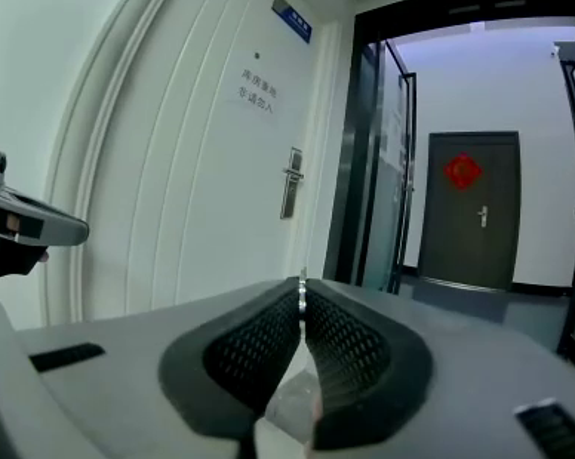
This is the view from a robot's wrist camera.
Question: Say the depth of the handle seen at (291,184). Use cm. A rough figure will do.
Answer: 99 cm.

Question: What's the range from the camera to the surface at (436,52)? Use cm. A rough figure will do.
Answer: 268 cm.

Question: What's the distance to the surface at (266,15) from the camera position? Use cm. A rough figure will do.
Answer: 66 cm.

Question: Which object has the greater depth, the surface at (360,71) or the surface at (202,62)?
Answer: The surface at (360,71).

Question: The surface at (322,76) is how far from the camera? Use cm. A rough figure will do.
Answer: 98 cm.

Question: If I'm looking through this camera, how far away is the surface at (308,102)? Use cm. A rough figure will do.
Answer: 98 cm.

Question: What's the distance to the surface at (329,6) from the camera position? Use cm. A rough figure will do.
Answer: 91 cm.

